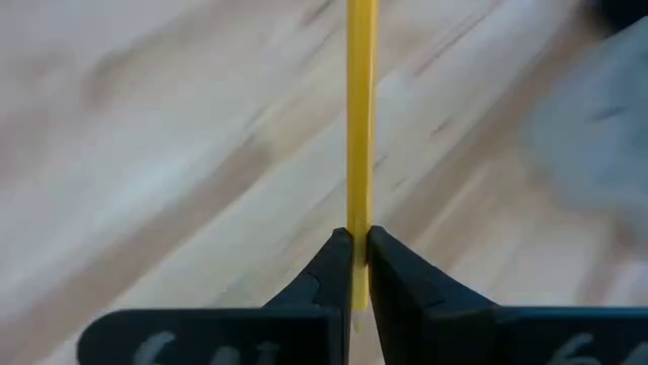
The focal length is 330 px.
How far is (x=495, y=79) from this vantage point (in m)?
0.357

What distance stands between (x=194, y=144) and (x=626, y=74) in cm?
50.0

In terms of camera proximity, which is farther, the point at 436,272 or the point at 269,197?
the point at 269,197

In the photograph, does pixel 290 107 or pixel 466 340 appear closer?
pixel 466 340

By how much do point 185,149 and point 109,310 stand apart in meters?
0.116

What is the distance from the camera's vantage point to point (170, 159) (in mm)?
233

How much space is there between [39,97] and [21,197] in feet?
0.213

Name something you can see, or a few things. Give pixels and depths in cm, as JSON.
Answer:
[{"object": "yellow pencil", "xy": [360, 121], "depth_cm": 8.9}]

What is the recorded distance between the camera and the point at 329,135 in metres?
0.279

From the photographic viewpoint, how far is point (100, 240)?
0.696 feet

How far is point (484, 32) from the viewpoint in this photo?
362 millimetres

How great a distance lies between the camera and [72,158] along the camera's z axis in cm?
21.3

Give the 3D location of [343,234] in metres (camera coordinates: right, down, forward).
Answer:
(0.005, 0.015, 0.099)

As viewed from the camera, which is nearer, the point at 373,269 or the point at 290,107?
the point at 373,269

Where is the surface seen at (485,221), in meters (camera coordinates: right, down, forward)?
(0.157, 0.035, 0.325)

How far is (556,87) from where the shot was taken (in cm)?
39.0

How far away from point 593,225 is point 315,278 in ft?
1.448

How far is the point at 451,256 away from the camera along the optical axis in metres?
0.305
